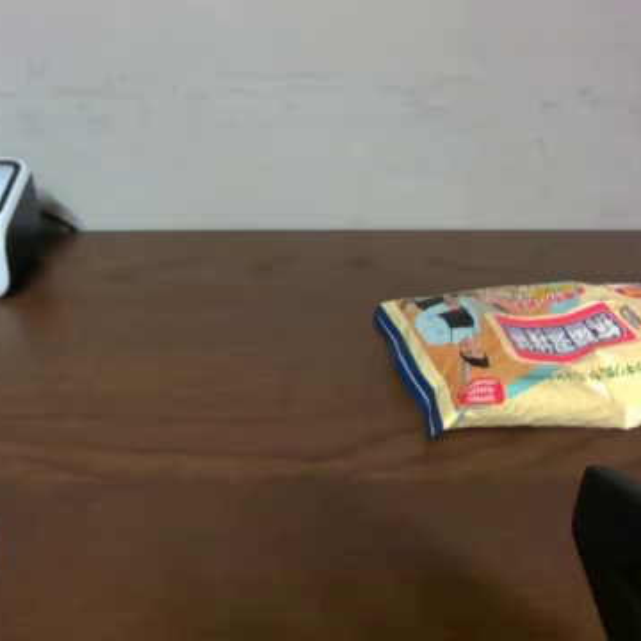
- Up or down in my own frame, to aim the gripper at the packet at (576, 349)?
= down
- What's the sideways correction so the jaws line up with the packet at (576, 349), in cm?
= right by 19.6
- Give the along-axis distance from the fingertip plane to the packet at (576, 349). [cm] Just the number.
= 25.6
